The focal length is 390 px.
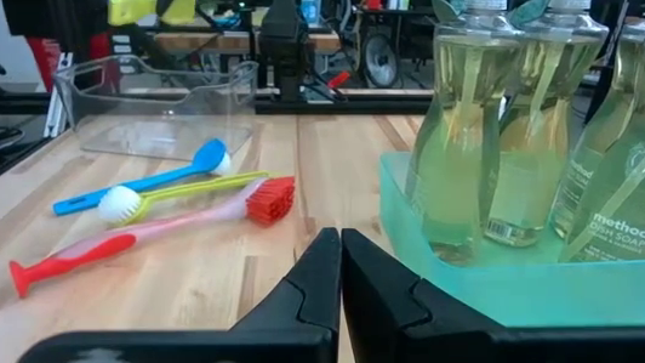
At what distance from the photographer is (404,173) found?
1.327ft

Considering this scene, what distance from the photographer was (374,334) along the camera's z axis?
74 mm

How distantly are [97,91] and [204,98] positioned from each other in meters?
0.22

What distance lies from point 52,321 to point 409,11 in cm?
507.1

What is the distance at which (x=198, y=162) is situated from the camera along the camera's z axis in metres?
0.47

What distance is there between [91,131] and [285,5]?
35.8 centimetres

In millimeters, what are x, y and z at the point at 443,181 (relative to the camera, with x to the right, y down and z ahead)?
(94, 0, 311)

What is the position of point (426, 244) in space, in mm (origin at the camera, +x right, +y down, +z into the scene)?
(70, 42, 268)

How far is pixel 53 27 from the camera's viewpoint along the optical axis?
63.8cm

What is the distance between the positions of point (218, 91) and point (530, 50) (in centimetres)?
33.7

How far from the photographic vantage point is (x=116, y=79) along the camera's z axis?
2.047ft

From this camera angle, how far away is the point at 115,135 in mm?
529

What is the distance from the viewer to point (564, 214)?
0.34m

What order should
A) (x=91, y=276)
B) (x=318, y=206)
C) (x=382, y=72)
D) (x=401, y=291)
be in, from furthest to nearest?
(x=382, y=72)
(x=318, y=206)
(x=91, y=276)
(x=401, y=291)

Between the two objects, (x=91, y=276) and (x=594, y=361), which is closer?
(x=594, y=361)

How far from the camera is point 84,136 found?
54.1 centimetres

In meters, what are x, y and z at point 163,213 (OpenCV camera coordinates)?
(-0.170, 0.033, 0.415)

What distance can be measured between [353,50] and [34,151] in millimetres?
4757

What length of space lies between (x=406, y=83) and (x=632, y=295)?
4702 millimetres

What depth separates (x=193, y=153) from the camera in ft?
1.72

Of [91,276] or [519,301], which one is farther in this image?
[91,276]

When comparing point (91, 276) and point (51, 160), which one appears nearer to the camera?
point (91, 276)

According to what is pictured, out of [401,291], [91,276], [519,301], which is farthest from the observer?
[91,276]
